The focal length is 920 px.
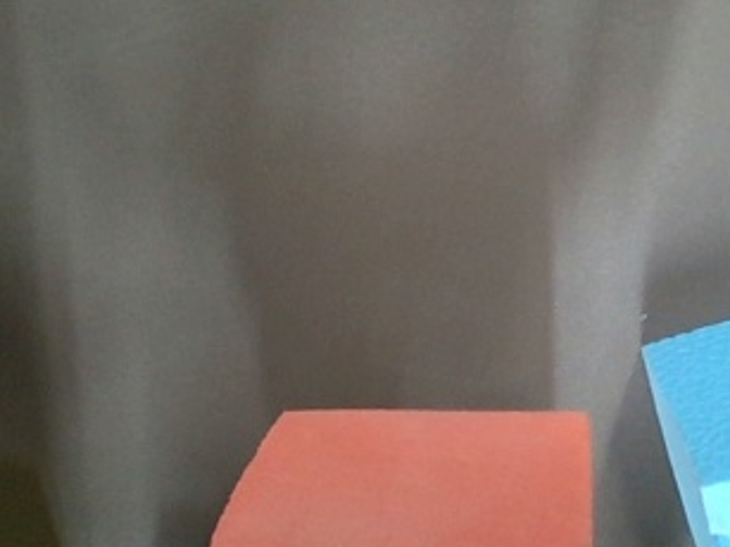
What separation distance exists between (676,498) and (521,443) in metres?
0.101

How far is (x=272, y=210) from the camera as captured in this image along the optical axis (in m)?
0.216

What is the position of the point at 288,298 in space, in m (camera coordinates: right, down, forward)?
(-0.018, 0.006, 0.224)

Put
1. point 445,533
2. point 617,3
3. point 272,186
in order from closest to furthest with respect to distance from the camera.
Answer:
1. point 445,533
2. point 617,3
3. point 272,186

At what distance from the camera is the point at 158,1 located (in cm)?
20.0

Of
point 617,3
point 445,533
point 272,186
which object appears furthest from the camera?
point 272,186

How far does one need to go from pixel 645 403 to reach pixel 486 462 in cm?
8.8

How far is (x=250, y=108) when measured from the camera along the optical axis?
0.207 metres

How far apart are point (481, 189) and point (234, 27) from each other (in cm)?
6.4

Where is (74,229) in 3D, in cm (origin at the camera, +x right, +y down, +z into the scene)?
(-6.6, -1.0, 22.1)

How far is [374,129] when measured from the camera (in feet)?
0.679

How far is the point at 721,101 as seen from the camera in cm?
19.9

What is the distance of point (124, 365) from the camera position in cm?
23.4

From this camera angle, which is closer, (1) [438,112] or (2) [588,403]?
(1) [438,112]

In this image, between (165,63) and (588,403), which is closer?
(165,63)

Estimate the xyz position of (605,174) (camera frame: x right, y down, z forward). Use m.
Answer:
(0.055, -0.022, 0.207)

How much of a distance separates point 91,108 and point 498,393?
116 mm

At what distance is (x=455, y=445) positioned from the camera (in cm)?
16.1

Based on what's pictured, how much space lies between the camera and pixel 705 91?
198 millimetres

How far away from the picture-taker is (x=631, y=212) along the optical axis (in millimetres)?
209

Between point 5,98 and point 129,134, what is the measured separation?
1.06 inches

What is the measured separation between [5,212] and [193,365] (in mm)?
55

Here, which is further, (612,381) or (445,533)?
(612,381)
